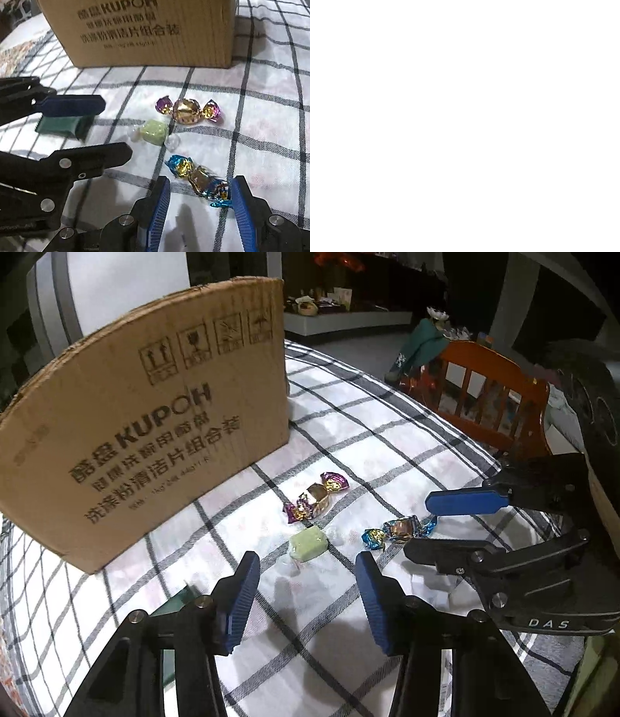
| more distant: the blue candy at 198,176 or the surface at 266,68 | The surface at 266,68. |
| camera-to-surface at 64,87 distance | 29 cm. |
| relative depth the surface at 223,110 wrt the surface at 102,160 | 6 cm. |
